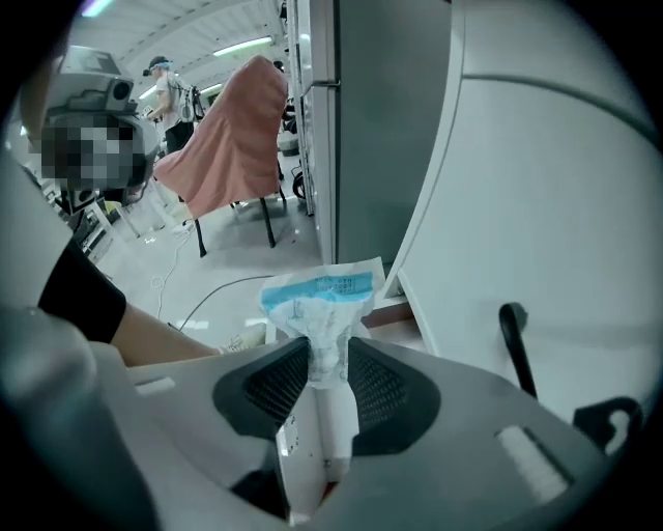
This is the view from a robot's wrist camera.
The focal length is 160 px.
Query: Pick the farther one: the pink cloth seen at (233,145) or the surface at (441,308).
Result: the pink cloth seen at (233,145)
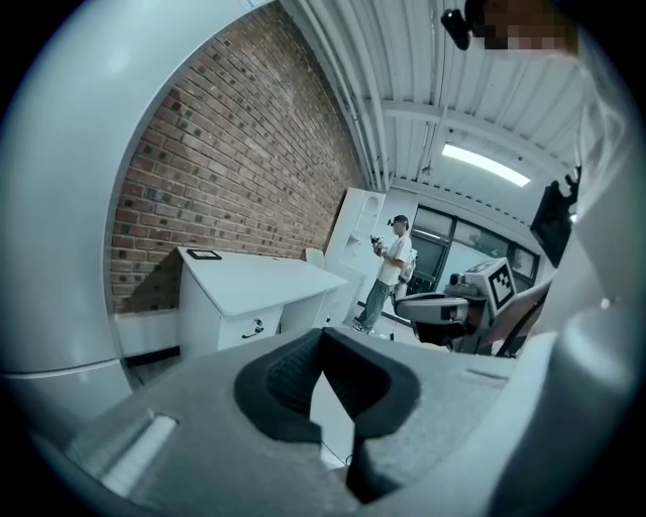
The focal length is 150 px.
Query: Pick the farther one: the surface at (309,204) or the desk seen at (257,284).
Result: the surface at (309,204)
